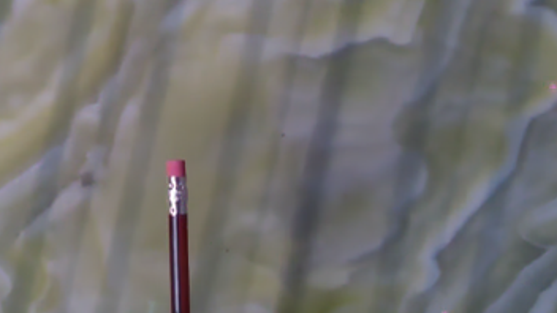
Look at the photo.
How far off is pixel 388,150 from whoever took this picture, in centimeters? 33
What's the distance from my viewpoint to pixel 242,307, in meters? 0.32
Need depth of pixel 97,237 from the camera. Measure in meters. 0.32
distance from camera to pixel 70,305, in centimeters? 32
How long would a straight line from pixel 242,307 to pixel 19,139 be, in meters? 0.13
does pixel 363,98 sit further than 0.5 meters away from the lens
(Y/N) N.
